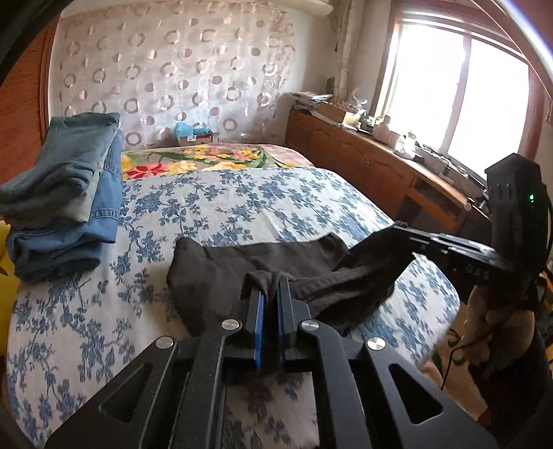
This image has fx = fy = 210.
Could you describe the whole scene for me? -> It's a bright room where a dark garment lies on a bed-like surface with a blue floral cover, and a black gripper is lifting one end of it. Folded denim is piled on the left, and a colourful patterned cloth lies at the far end. Behind are a pale curtain with a ring pattern, a brown wooden cabinet with assorted things on top, and a bright window on the right.
Estimate, in the real 3D scene, the distance from the dark pants @ (214, 272) to the bed @ (241, 214). Roughly is fine. -> 14 centimeters.
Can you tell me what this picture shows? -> A black gripper holds part of a dark grey garment that is spread out on a surface covered with blue-flowered white fabric, with a stack of folded jeans to the left.
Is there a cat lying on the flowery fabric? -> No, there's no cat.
